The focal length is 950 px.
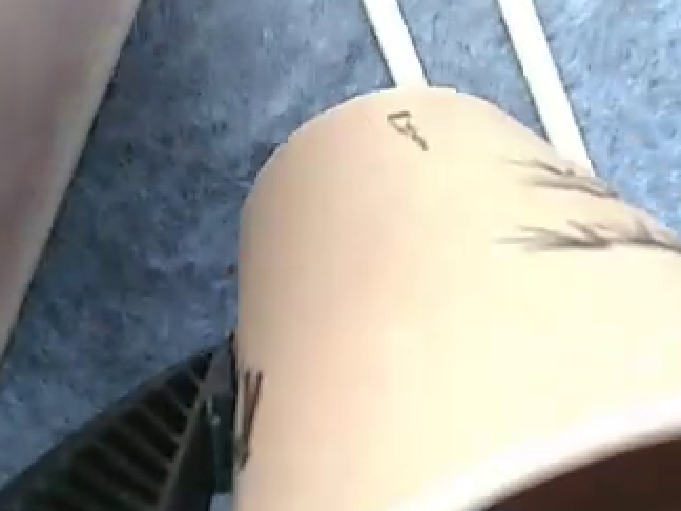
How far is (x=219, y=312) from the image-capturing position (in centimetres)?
20.2

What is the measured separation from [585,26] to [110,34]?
91mm

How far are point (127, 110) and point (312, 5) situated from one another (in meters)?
0.044

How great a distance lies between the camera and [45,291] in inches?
8.18

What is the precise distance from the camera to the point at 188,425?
11.7 cm

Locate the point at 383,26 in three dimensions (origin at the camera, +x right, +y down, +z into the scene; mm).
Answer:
(8, -44, 181)

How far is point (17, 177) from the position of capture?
0.588 feet

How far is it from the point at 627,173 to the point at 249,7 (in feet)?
0.261

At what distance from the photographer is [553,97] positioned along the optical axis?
181mm

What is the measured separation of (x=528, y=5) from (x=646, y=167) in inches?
1.49

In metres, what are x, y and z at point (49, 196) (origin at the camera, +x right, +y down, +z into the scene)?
(-0.060, -0.012, 0.194)

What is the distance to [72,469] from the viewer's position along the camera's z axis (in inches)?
4.12

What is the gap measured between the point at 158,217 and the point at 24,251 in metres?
0.029

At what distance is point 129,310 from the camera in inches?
8.10

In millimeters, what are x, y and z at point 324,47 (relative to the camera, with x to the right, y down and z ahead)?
(-3, -41, 185)

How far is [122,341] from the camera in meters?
0.208

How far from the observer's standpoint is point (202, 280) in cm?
20.1

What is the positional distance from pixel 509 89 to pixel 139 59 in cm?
7.4
